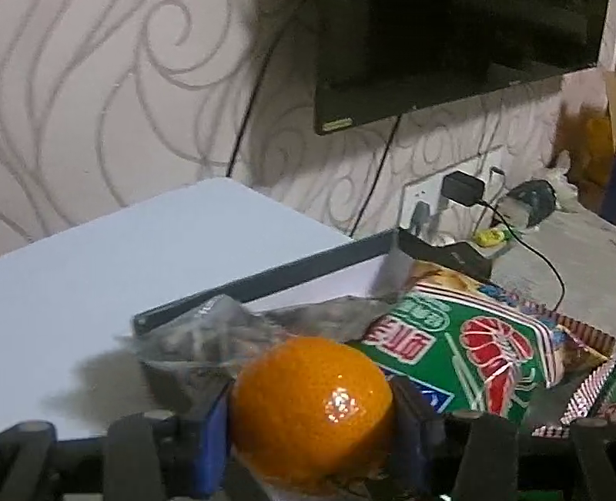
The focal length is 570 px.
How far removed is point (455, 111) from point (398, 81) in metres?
0.31

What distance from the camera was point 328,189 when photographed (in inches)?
31.32

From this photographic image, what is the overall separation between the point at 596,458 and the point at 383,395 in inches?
2.35

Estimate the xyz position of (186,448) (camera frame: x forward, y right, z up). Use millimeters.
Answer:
(102, -23, -37)

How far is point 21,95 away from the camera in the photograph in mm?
447

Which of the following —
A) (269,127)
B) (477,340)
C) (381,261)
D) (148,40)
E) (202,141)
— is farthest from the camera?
(269,127)

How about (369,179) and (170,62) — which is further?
(369,179)

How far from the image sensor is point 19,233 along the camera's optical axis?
0.50 m

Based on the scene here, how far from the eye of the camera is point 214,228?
42.0cm

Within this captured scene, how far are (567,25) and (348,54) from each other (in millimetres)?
641

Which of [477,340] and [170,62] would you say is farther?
[170,62]

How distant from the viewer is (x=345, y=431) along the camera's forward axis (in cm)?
12.1

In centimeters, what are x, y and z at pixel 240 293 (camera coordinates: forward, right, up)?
(28.9, -3.4, -2.1)

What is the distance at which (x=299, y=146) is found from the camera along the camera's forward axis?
0.72m

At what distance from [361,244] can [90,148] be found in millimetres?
320

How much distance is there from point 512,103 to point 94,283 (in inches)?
38.78

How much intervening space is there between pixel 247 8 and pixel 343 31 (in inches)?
4.19

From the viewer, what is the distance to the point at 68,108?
0.48 m

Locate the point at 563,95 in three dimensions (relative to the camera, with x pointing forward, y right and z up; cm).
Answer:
(129.6, 63.6, 38.7)

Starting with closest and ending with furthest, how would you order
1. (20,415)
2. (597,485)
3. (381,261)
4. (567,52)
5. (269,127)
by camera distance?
(597,485)
(20,415)
(381,261)
(269,127)
(567,52)

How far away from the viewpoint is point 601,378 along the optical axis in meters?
0.23

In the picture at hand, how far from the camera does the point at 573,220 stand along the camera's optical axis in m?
1.25

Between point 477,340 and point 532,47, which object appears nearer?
point 477,340
